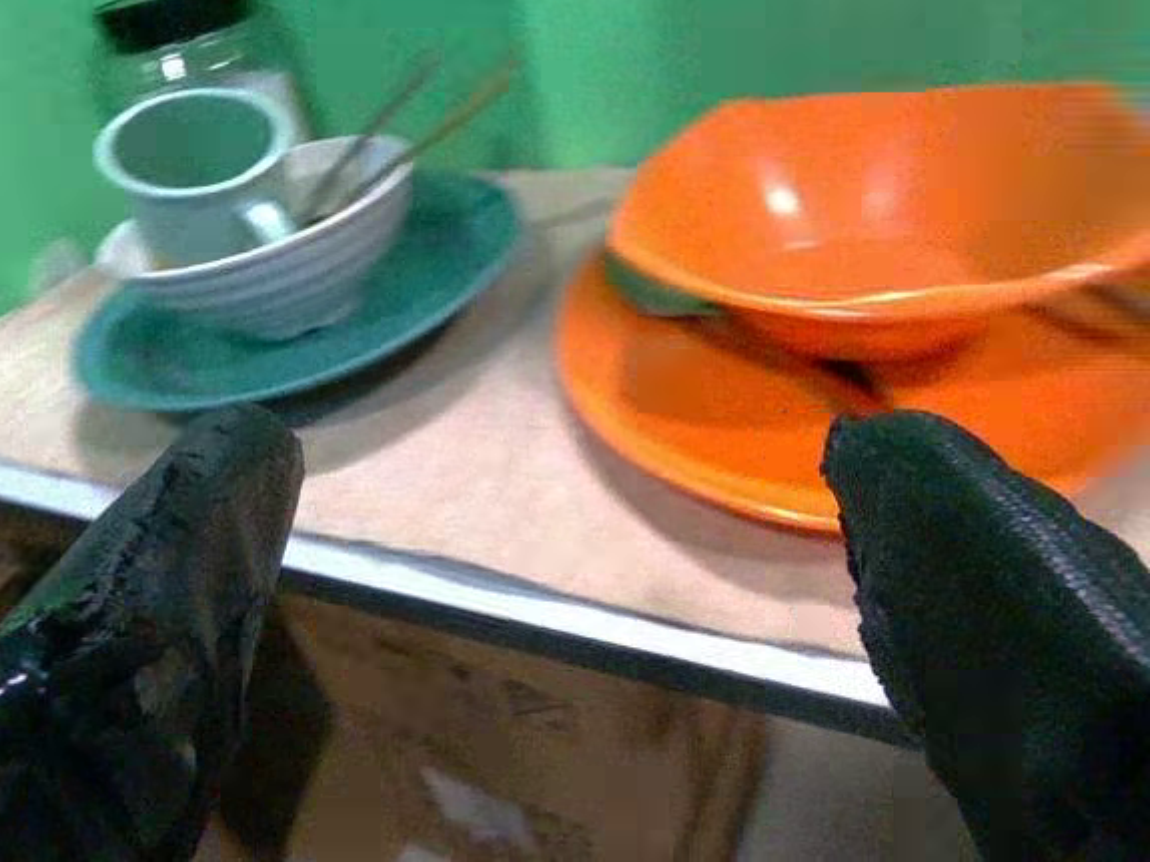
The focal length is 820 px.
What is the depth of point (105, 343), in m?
0.38
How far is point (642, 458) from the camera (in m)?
0.26
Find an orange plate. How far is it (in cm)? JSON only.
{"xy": [1054, 385], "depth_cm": 24.9}
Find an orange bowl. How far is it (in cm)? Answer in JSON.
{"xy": [862, 225], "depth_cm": 34.4}
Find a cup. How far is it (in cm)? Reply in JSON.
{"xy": [181, 195], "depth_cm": 32.6}
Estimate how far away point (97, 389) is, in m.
0.34
